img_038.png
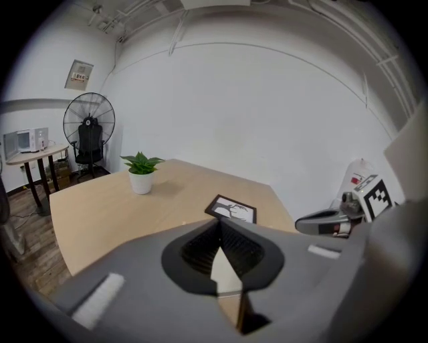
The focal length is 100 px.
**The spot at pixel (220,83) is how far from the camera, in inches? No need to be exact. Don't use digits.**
thirty inches

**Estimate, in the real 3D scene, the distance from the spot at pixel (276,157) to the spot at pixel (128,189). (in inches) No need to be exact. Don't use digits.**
forty-one inches

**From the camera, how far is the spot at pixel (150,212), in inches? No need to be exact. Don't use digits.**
twelve inches

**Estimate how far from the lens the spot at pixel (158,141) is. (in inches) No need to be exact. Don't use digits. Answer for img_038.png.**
forty inches

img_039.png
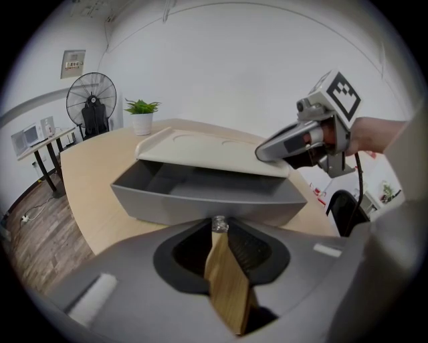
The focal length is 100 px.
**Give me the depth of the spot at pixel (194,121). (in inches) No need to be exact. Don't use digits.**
thirty-seven inches

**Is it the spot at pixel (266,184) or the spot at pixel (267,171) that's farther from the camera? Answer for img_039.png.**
the spot at pixel (266,184)

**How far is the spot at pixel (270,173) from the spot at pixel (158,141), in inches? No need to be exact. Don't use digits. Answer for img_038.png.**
forty-seven inches

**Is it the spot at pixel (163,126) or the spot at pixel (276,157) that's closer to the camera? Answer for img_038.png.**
the spot at pixel (276,157)

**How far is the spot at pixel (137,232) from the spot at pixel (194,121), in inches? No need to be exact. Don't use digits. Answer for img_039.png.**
forty inches

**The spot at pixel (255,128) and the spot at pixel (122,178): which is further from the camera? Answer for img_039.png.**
the spot at pixel (255,128)

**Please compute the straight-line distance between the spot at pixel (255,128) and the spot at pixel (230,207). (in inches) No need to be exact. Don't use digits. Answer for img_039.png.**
thirty-five inches

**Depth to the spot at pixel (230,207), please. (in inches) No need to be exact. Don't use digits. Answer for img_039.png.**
four inches

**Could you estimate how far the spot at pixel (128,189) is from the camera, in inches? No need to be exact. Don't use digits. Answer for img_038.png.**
fourteen inches

